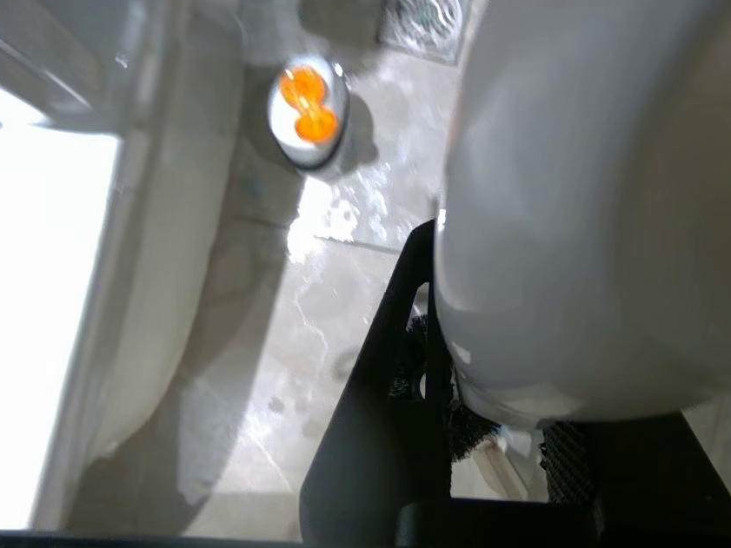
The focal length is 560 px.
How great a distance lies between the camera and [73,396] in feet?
1.025

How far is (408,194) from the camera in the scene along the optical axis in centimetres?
70.4

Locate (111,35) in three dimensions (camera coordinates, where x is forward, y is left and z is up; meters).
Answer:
(0.261, 0.111, 0.106)

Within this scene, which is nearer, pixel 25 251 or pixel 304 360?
pixel 25 251

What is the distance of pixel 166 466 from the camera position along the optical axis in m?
0.711

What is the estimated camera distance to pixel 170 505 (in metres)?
0.712

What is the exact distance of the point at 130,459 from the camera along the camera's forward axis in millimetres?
711

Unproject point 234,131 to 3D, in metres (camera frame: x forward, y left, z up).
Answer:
(0.703, 0.156, 0.174)

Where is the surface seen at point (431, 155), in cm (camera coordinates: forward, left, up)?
(70.1, -8.5, 15.1)

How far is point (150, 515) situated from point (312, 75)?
0.567 m

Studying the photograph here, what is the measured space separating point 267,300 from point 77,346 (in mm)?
405

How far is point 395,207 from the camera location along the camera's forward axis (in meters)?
0.704

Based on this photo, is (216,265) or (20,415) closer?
(20,415)

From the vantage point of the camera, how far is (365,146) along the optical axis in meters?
0.703

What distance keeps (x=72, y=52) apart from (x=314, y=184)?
0.462 meters

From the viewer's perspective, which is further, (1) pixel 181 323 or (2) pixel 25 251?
(1) pixel 181 323

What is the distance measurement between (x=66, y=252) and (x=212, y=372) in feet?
1.456

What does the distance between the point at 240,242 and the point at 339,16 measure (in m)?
0.304

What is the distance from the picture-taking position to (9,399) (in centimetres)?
29.9

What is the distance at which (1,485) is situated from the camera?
0.309 meters

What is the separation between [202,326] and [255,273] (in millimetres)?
89
